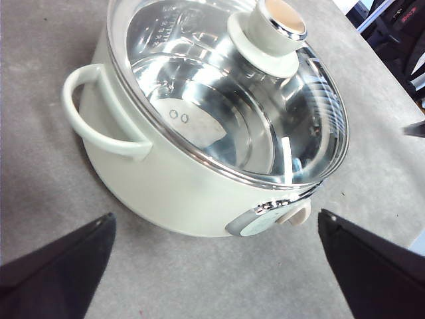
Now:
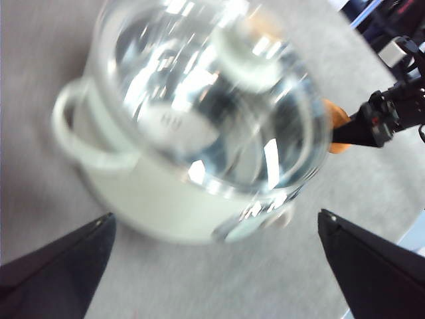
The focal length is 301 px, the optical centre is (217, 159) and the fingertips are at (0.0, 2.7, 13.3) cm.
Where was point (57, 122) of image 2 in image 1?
[67, 100]
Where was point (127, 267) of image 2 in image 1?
[133, 261]
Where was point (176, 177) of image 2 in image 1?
[192, 165]
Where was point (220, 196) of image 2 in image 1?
[238, 186]
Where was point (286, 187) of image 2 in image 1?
[305, 182]
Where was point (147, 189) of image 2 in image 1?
[159, 178]
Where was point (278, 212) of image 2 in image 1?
[298, 206]
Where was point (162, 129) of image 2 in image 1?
[171, 121]
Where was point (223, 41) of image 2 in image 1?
[240, 28]
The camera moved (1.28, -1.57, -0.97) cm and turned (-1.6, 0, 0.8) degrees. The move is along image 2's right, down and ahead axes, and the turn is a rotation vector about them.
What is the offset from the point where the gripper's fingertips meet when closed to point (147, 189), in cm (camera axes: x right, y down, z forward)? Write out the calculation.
In image 1: (159, 178)
Lens distortion: small
With the camera's turn undone = (159, 178) rotated by (1.6, 0, -0.8) degrees = (159, 170)
Parallax in y = 170 − 189 = -19 px
Pixels from centre = 170 − 159 = 11 px
Depth = (focal length × move down − pixels from centre × move ahead) ÷ parallax = (301 × (-1.57) − 11 × (-0.97)) ÷ (-19) = (-472.57 − (-10.67)) ÷ (-19) = -461.9 ÷ (-19) = 24.3 cm
Right of the camera = (x − centre x) × depth ÷ focal length = (147 − 217) × 24.3 ÷ 301 = -5.7 cm
Down from the camera = (y − centre y) × depth ÷ focal length = (189 − 159) × 24.3 ÷ 301 = 2.4 cm
Offset = (right, down, depth) − fingertips = (-5.7, 2.4, 24.3) − (0.0, 2.7, 13.3) = (-5.7, -0.3, 11.0) cm
Would the fingertips close on that exact spot? no
